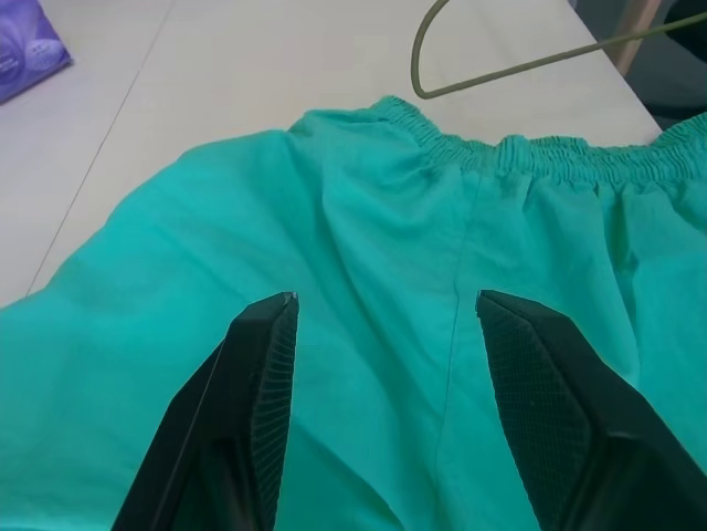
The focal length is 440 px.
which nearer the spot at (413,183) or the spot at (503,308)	The spot at (503,308).
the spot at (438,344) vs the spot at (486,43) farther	The spot at (486,43).
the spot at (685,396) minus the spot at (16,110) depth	-6.9 in.
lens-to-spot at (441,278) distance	7.5 in.
